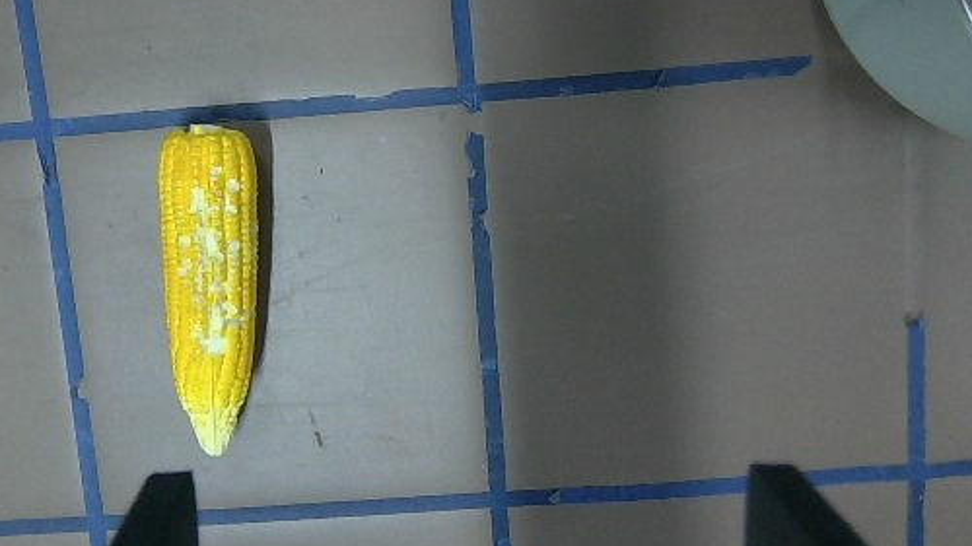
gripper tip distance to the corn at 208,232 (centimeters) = 32
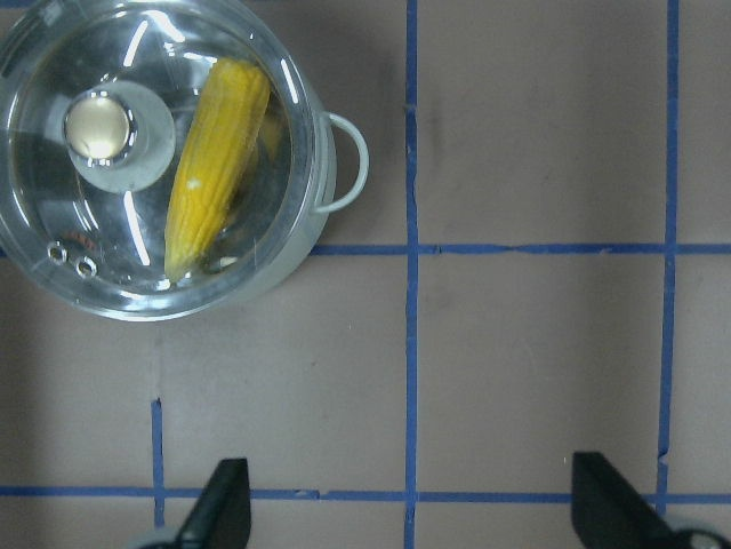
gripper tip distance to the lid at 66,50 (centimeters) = 39
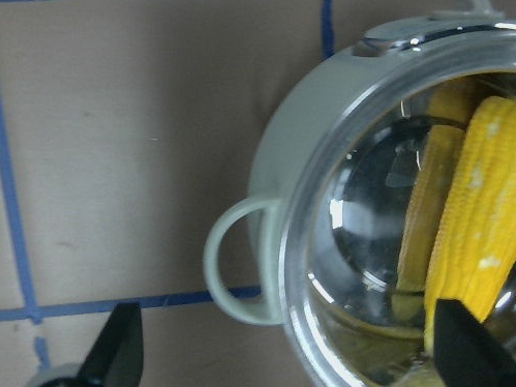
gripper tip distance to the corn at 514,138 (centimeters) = 21
